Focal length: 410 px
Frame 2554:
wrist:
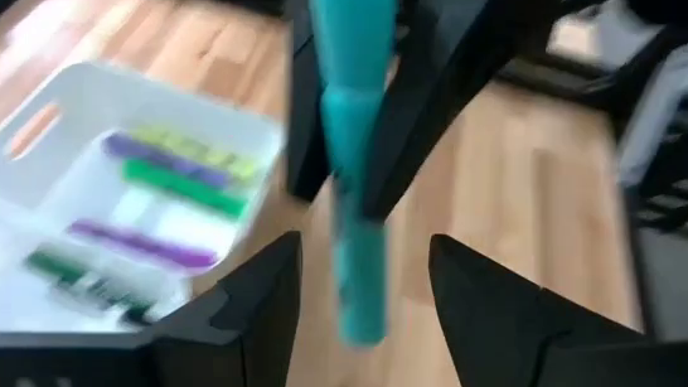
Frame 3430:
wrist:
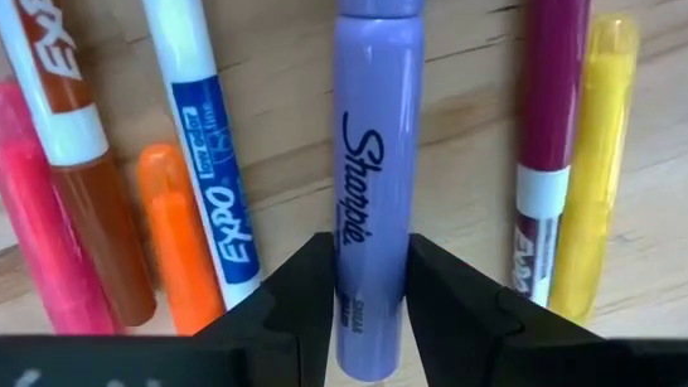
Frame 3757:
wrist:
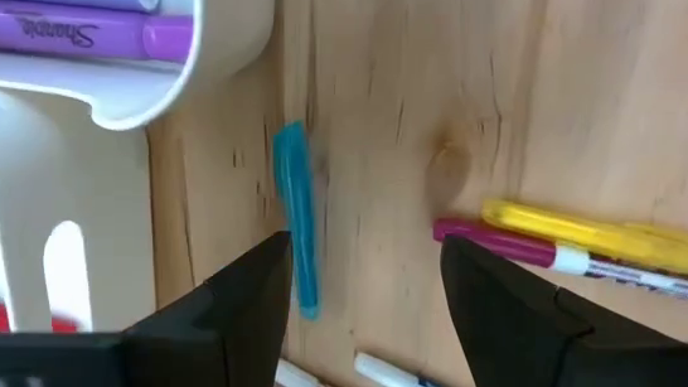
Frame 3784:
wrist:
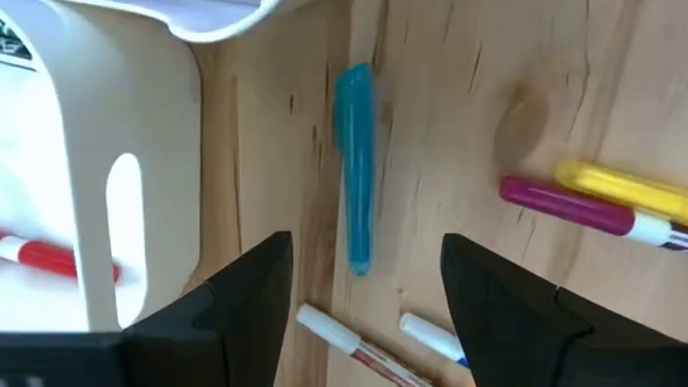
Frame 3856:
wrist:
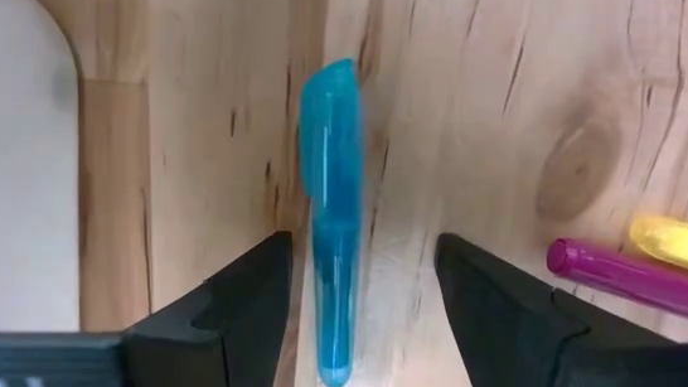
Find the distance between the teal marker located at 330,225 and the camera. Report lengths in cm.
8.7 centimetres
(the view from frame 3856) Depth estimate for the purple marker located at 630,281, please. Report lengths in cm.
8.6 centimetres
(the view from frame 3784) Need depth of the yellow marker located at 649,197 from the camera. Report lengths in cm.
14.4 centimetres
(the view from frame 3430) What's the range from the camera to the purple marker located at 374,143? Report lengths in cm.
7.7 centimetres
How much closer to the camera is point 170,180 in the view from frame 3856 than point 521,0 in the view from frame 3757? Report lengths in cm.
5.0 centimetres
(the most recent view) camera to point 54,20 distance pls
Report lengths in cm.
8.0 centimetres
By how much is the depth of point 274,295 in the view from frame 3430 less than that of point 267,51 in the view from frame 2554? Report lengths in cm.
41.2 centimetres
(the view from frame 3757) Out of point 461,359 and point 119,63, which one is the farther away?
point 461,359
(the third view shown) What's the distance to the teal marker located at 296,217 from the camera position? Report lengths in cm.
16.7 centimetres
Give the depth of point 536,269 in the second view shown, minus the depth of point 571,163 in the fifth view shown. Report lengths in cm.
2.7 centimetres
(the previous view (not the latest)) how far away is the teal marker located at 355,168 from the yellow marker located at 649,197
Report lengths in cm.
10.5 centimetres
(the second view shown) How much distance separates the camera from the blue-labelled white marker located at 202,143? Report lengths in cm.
8.6 centimetres
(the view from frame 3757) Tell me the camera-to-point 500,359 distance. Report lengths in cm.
7.8 centimetres
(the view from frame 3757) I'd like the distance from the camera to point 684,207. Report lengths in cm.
15.8 centimetres
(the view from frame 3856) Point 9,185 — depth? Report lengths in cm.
9.0 centimetres
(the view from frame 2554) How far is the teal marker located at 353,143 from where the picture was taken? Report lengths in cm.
9.5 centimetres
